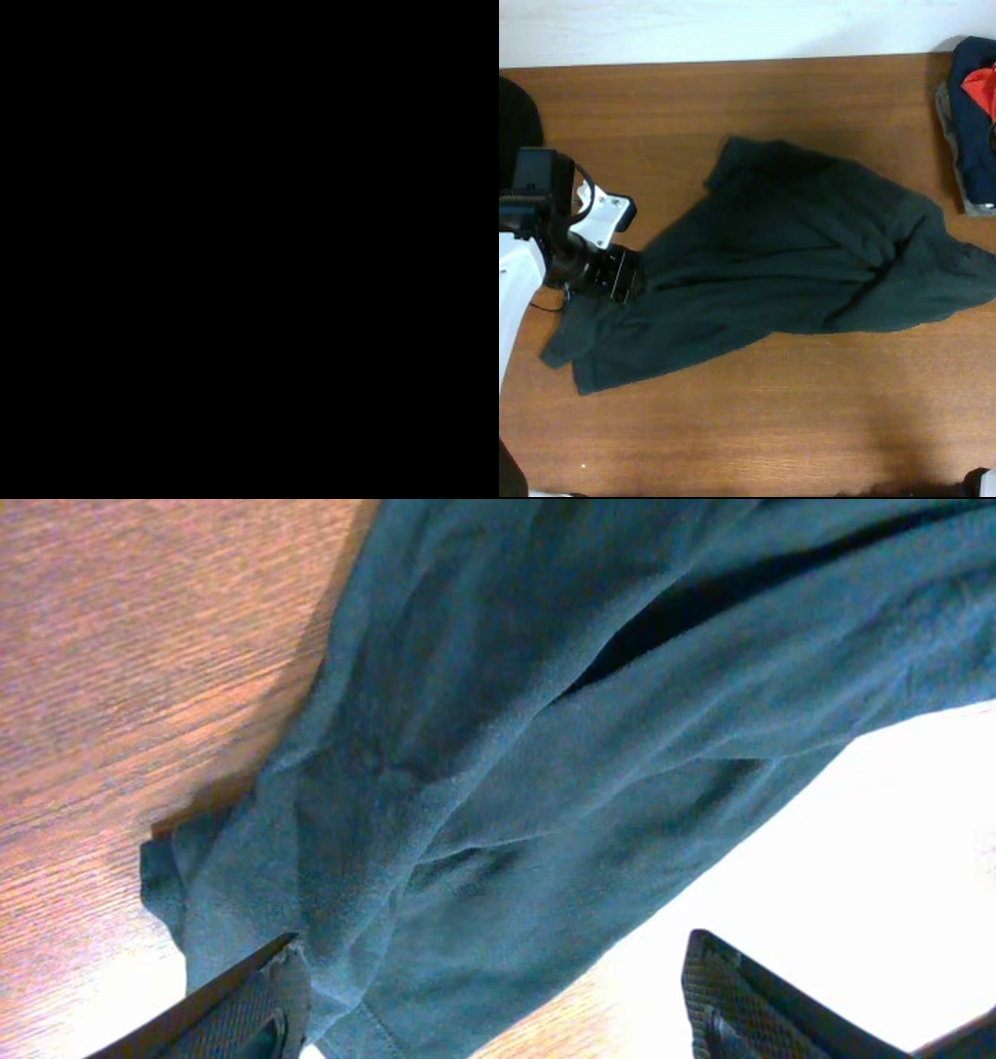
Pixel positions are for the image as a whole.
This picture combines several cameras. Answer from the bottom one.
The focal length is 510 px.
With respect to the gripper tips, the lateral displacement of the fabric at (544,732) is 18 mm to the right.
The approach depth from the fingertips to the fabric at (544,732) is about 110 mm.
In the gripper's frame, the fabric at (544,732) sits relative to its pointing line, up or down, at 4 mm up.
